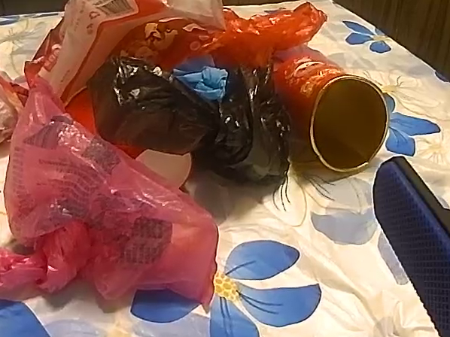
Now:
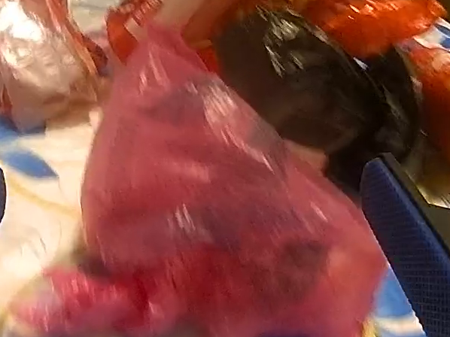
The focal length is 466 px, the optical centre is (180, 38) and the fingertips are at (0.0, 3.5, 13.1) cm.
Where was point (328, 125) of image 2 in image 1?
[177, 135]
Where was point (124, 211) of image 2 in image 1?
[24, 206]
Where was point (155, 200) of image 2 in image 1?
[38, 197]
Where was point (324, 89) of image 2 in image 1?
[164, 110]
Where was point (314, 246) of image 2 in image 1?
[159, 223]
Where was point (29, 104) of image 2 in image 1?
out of view
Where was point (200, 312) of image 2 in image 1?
[88, 272]
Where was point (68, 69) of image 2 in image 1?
[0, 111]
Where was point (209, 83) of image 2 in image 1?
[62, 119]
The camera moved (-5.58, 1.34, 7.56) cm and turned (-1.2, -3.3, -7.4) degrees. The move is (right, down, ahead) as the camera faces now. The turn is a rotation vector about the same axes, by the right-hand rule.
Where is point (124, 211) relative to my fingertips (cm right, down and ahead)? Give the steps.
Same point in image 1: (24, 206)
Lens distortion: too large to triangulate
Estimated depth ≈ 13.8 cm
Right of the camera ≈ -1.8 cm
Down from the camera ≈ 5.4 cm
Offset = (right, down, depth) - fingertips = (-1.8, 5.4, 13.8) - (0.0, 3.5, 13.1) = (-1.8, 1.9, 0.7) cm
Between the fingers? no
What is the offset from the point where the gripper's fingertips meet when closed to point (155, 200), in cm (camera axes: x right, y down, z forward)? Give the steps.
Same point in image 1: (38, 197)
Lens distortion: too large to triangulate
Estimated depth ≈ 13.3 cm
Right of the camera ≈ -0.7 cm
Down from the camera ≈ 4.8 cm
Offset = (right, down, depth) - fingertips = (-0.7, 4.8, 13.3) - (0.0, 3.5, 13.1) = (-0.7, 1.3, 0.2) cm
Between the fingers? maybe
